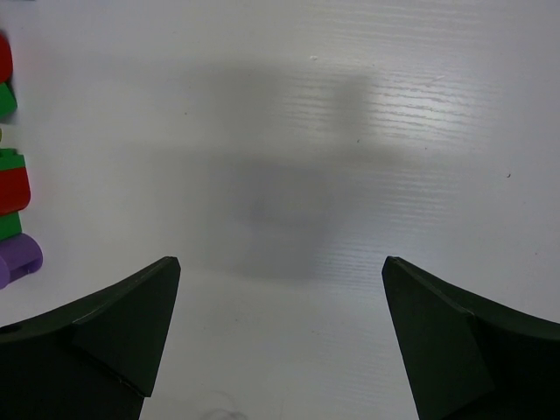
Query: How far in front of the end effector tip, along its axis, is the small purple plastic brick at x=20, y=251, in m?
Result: 0.078 m ahead.
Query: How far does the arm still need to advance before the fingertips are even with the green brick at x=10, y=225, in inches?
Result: Estimated 3.8 in.
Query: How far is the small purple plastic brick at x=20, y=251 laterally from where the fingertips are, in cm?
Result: Roughly 21.1 cm left for the small purple plastic brick at x=20, y=251.
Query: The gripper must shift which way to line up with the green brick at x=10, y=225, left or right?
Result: Left.
